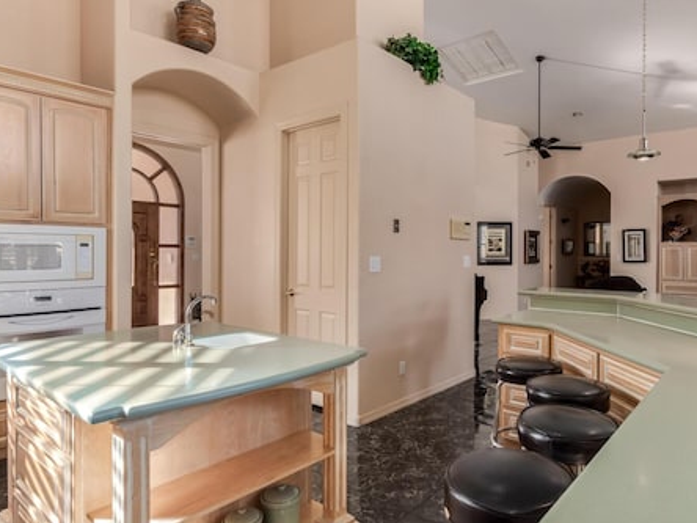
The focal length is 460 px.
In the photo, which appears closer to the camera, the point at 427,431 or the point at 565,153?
the point at 427,431

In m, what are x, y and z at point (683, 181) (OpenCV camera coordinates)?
(5.72, -1.37, 7.15)

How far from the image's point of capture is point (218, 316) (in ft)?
15.0

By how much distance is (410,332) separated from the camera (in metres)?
3.89

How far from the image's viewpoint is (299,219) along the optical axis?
398 cm

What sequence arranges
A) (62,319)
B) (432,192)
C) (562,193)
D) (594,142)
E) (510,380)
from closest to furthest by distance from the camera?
(510,380) < (62,319) < (432,192) < (594,142) < (562,193)

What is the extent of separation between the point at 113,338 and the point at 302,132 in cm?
232

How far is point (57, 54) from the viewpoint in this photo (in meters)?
3.72

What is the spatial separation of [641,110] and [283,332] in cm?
626

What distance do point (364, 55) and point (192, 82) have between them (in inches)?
60.4

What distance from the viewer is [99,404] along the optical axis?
1.35m

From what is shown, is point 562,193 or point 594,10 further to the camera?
point 562,193

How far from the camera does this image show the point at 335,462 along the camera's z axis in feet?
6.39

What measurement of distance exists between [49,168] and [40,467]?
2.10 metres

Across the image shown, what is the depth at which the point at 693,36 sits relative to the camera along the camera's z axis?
4426 mm

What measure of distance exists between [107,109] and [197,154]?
4.01 m

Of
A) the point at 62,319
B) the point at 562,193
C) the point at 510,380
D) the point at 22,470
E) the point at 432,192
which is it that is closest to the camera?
the point at 22,470

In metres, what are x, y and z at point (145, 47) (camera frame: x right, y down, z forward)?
(-1.45, -1.56, 3.58)

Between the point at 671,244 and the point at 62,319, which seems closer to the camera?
the point at 62,319

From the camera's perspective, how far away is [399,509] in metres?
2.30

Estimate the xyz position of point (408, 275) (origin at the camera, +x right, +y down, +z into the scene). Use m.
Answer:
(0.53, 0.12, 3.85)

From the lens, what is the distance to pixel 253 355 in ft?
6.20

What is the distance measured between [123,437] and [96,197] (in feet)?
8.14
